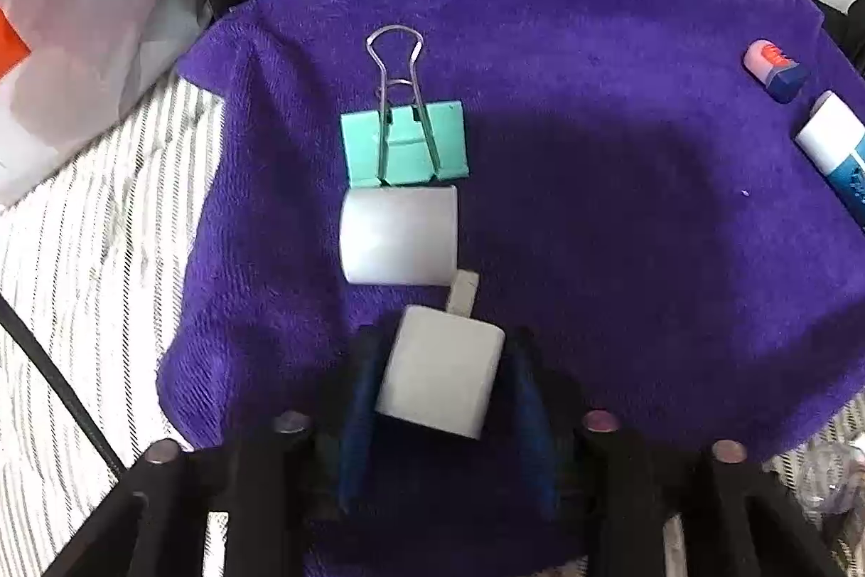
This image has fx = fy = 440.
Judging by the image, how wide do you think the white square plug-in charger block at x=441, y=368 is (millimetres)? Number only.
25
Which one is deeper in the image, the purple towel at x=642, y=210 or the white square plug-in charger block at x=441, y=368?
purple towel
I want to know how far the striped bedcover at x=89, y=255 is from the camera. (Unit: millimetres) Number only.
144
